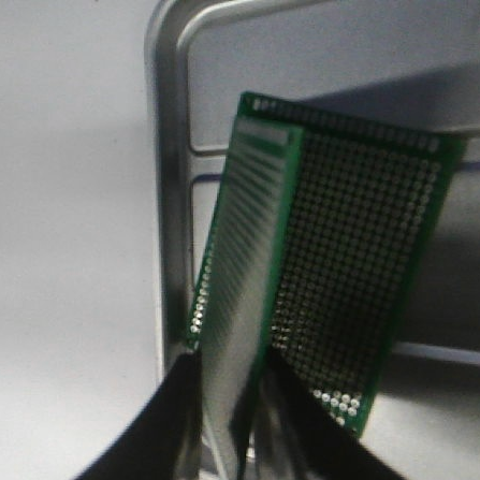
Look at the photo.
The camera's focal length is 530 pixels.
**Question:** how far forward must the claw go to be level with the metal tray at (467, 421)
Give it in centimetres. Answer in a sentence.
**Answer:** The axial distance from the jaws to the metal tray at (467, 421) is 0.5 centimetres.

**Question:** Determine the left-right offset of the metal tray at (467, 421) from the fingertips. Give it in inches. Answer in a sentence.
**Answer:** With respect to the gripper tips, the lateral displacement of the metal tray at (467, 421) is 2.2 inches right.

